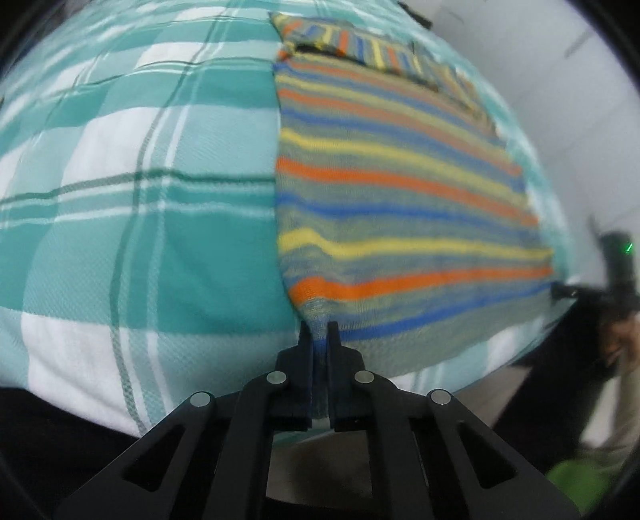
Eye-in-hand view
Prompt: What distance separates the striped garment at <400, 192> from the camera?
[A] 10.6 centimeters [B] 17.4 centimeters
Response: B

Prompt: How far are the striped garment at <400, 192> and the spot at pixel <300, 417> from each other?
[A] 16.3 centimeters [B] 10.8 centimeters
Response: A

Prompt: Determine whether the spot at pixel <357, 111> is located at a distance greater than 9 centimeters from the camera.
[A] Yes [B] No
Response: A

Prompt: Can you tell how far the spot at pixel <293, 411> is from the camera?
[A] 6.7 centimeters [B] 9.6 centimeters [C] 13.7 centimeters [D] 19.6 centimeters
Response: A

